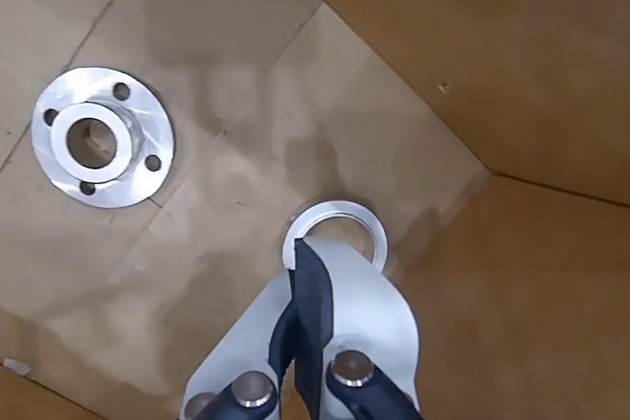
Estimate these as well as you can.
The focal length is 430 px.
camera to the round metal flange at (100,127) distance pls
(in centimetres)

17.9cm.

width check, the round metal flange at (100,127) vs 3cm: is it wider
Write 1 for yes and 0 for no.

1

